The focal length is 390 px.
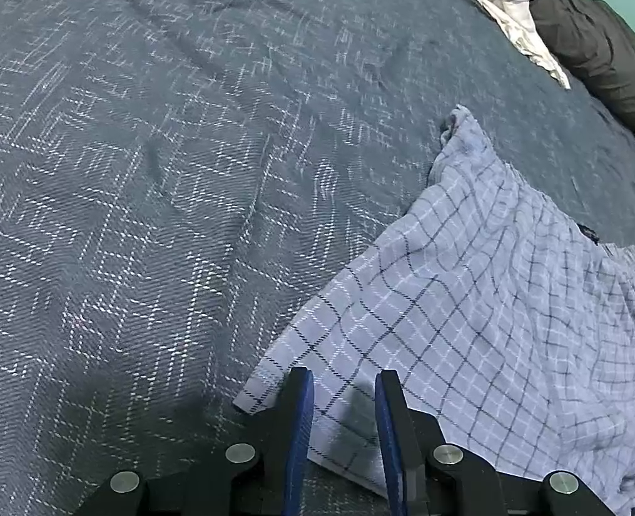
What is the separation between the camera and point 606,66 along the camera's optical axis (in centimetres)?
63.7

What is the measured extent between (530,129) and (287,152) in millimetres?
299

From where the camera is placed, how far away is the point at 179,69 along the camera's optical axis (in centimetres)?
15.8

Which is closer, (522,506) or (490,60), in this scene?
(522,506)

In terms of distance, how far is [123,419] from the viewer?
0.097 meters

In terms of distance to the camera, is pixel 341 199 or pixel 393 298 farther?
pixel 341 199

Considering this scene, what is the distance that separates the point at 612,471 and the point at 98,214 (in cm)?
30.2

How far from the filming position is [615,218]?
1.190 feet

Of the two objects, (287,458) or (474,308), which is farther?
(474,308)

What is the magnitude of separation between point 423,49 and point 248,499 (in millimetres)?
346

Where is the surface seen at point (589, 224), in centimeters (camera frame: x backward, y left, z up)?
(-30.2, -25.8, 3.6)

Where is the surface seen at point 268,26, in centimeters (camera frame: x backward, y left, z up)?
(-20.7, 3.2, 14.3)

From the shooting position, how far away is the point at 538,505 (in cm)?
5.6

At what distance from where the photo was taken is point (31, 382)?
0.287 feet

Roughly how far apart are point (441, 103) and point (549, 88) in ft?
1.333

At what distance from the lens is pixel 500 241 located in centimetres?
19.7

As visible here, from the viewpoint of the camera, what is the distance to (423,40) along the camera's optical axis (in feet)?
1.016
